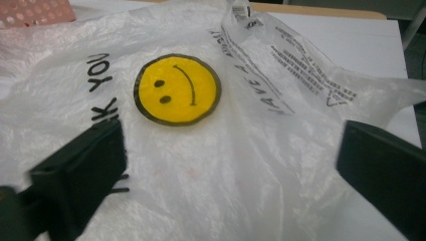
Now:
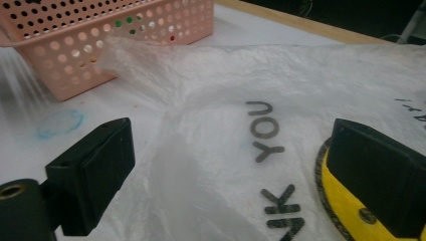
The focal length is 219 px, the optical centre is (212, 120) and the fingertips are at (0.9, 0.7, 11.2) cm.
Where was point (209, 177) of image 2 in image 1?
[49, 112]
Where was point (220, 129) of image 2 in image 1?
[62, 78]
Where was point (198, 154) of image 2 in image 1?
[41, 100]
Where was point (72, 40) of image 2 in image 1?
out of view
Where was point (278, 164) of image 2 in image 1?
[106, 87]
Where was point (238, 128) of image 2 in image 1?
[78, 74]
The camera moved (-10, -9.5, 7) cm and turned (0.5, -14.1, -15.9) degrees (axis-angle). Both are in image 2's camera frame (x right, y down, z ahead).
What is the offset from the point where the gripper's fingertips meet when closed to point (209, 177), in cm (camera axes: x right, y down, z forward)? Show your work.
In image 1: (49, 112)
Lens distortion: small
Without the rotation = (49, 112) rotated by (-0.5, 14.1, 15.9) degrees = (127, 83)
Shift in y = 83 - 177 = -94 px
Pixels from centre = 83 - 120 = -37 px
Depth = (focal length · move down - pixels from centre · move ahead) / shift = (219 · (-9.5) - (-37) · 7) / (-94) = (-2080.5 - (-259)) / (-94) = -1821.5 / (-94) = 19.4 cm
Right of the camera = (x - centre x) · depth / focal length = (209 - 212) · 19.4 / 219 = -0.3 cm
Down from the camera = (y - centre y) · depth / focal length = (177 - 120) · 19.4 / 219 = 5.0 cm
From the fingertips = (right, down, depth) - fingertips = (-0.3, 5.0, 19.4) - (0.9, 0.7, 11.2) = (-1.2, 4.3, 8.2) cm
Between the fingers? no
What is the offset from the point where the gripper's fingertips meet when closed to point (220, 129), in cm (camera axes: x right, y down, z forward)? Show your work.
In image 1: (62, 78)
Lens distortion: small
Without the rotation = (62, 78) rotated by (-0.5, 14.1, 15.9) degrees = (145, 57)
Shift in x = 145 - 220 = -75 px
Pixels from centre = 145 - 212 = -67 px
Depth = (focal length · move right - pixels from centre · move ahead) / shift = (219 · (-10) - (-67) · 7) / (-75) = (-2190 - (-469)) / (-75) = -1721 / (-75) = 22.9 cm
Right of the camera = (x - centre x) · depth / focal length = (220 - 212) · 22.9 / 219 = 0.8 cm
Down from the camera = (y - centre y) · depth / focal length = (129 - 120) · 22.9 / 219 = 0.9 cm
From the fingertips = (right, down, depth) - fingertips = (0.8, 0.9, 22.9) - (0.9, 0.7, 11.2) = (-0.1, 0.2, 11.7) cm
Between the fingers? no
